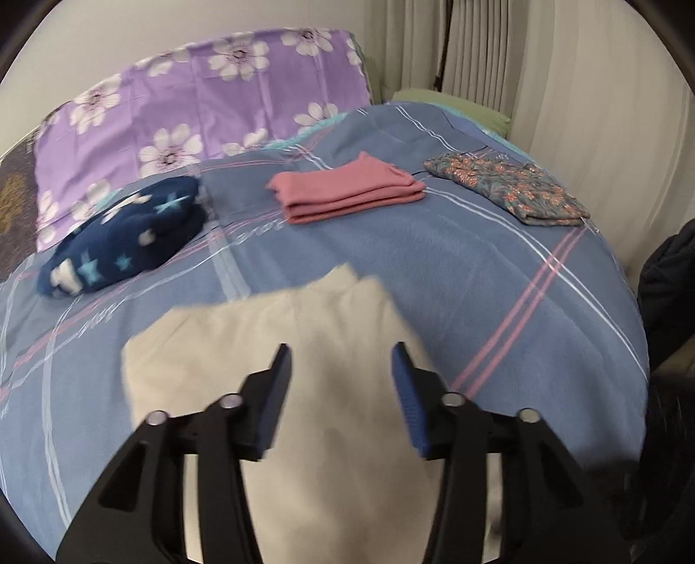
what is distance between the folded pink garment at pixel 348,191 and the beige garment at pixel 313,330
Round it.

Looks like 21 cm.

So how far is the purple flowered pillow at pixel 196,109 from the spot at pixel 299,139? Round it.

43 cm

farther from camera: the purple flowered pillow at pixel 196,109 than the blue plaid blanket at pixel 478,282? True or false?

true

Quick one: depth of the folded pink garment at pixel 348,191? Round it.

Its depth is about 34 cm.

